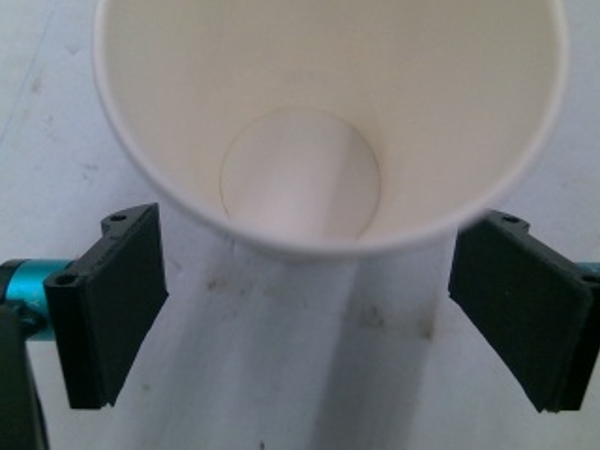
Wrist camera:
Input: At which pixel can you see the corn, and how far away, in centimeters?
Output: I don't see any corn in this image.
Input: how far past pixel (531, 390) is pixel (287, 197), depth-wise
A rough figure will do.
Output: 6 centimetres.
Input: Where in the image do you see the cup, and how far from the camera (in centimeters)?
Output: (325, 120), 15 centimetres
